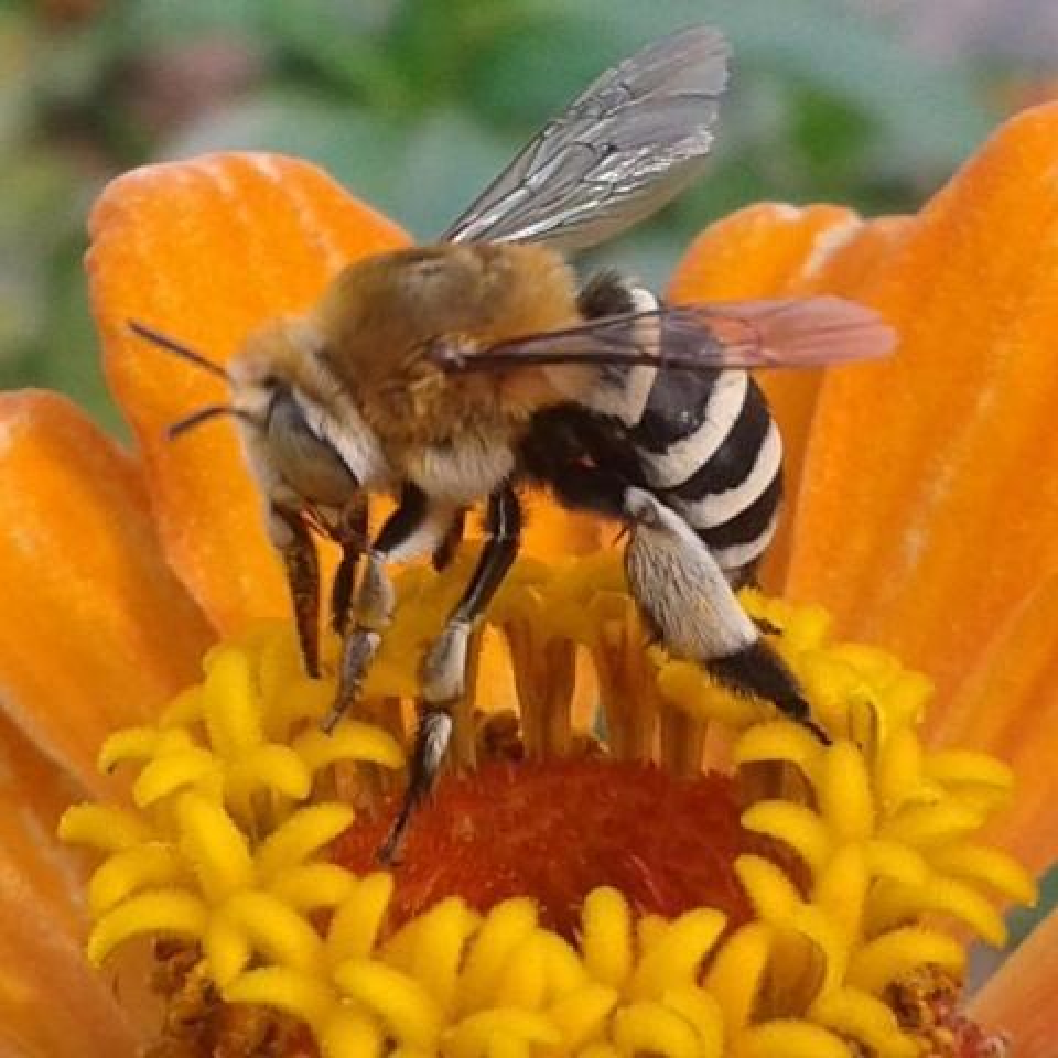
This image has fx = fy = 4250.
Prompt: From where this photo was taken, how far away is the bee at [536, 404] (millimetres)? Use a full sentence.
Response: The camera sees the bee at [536, 404] at a depth of 85 mm.

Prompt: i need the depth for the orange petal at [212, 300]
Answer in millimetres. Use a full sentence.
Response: Relative to the camera, the orange petal at [212, 300] sits at a depth of 97 mm.

